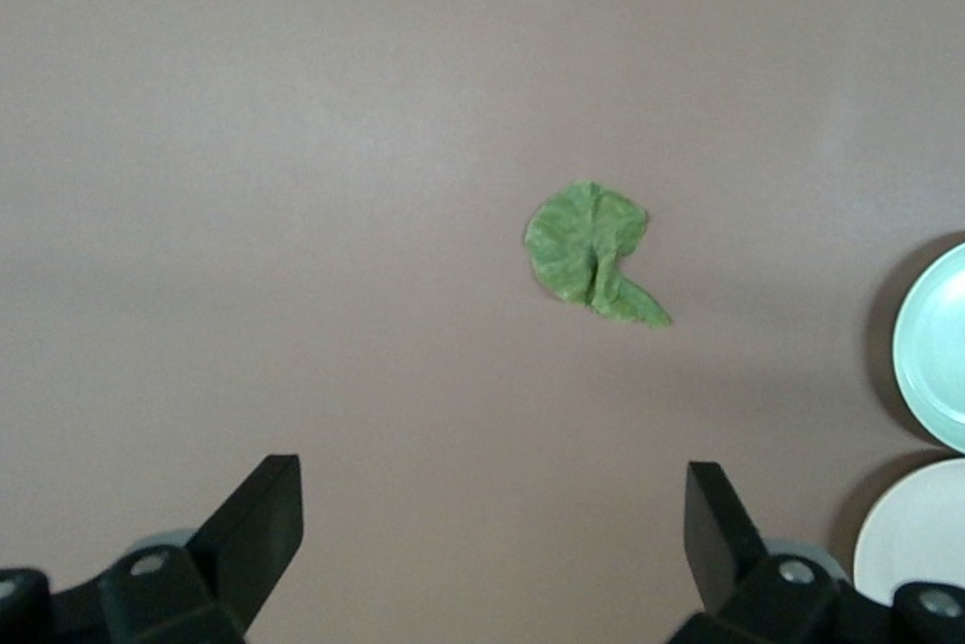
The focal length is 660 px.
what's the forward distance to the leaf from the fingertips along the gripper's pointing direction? 0.420 m.
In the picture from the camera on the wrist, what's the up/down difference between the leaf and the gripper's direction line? Up by 0.043 m.
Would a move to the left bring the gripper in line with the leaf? No.
